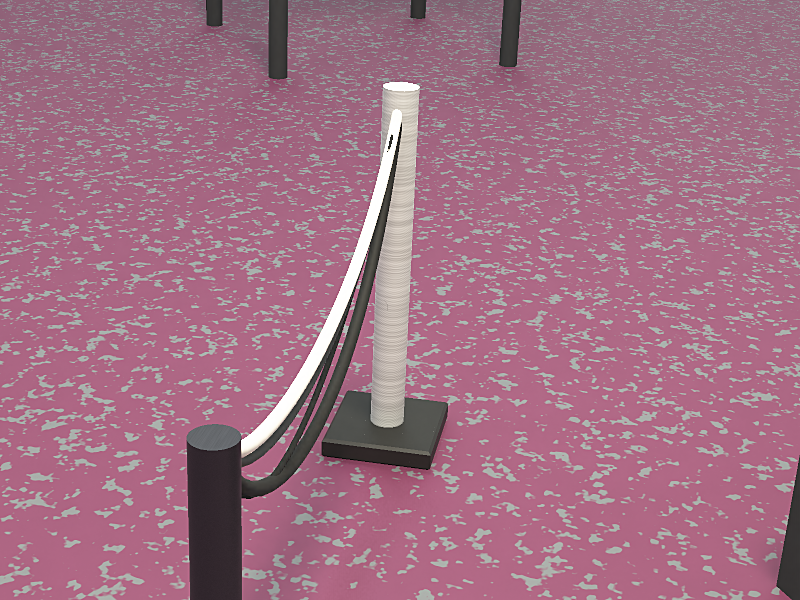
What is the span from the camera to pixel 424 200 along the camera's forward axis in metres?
1.518

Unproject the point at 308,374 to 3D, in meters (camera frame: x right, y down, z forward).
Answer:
(-0.048, 0.039, 0.707)

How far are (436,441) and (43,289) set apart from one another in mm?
450

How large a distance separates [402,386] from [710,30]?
5.528 feet

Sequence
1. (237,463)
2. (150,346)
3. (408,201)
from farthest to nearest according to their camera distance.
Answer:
(150,346)
(408,201)
(237,463)

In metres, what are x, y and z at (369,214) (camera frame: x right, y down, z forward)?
(-0.019, -0.054, 0.849)

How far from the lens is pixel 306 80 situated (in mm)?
2002

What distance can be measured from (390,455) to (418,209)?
0.564 metres

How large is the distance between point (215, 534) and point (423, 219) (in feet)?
3.030

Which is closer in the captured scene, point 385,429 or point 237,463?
point 237,463

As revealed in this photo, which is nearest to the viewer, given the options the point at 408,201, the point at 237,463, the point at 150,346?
the point at 237,463

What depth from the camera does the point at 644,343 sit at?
118.5 cm

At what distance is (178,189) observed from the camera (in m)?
1.517

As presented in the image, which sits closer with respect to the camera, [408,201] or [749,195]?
[408,201]

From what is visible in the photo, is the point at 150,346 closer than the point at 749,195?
Yes

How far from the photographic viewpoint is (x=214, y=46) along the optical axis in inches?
85.97

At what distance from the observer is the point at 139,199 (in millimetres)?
1481

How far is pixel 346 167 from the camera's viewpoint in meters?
1.618

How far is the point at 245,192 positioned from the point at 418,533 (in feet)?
2.325

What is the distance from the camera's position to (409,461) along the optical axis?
0.966 metres

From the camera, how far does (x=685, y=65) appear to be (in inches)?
86.55

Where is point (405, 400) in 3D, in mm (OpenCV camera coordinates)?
(4, 77, 1033)

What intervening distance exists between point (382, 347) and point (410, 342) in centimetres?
19.9
